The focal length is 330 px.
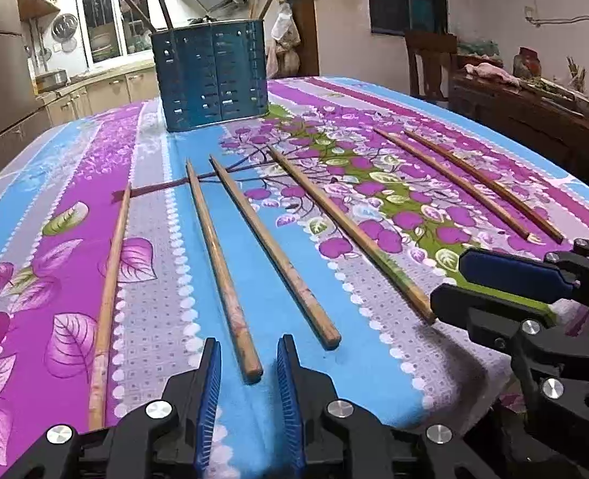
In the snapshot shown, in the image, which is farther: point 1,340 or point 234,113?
point 234,113

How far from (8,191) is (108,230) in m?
0.254

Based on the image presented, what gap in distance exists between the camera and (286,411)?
0.293 ft

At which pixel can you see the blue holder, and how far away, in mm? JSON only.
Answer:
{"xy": [212, 73], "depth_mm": 380}

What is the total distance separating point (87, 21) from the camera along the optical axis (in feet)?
7.908

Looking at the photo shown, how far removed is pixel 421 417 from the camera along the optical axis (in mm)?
107

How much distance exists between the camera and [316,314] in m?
0.144

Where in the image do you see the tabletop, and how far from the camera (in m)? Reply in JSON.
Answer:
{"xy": [360, 367], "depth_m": 0.126}

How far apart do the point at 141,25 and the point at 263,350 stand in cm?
389.7

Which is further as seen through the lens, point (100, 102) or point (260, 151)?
point (100, 102)

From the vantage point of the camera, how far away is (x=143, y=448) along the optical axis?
5.5 cm

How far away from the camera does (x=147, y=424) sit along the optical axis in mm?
62

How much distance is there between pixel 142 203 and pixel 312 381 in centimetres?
21.0

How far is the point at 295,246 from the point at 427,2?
2456 mm

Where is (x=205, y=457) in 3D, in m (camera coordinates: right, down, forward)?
(-0.020, 0.052, 0.065)

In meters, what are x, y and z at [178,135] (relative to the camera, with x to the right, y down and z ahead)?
(-0.144, -0.136, 0.391)

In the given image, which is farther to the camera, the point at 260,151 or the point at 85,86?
the point at 85,86

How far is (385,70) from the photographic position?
1.733 metres

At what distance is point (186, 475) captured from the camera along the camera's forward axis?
0.057m
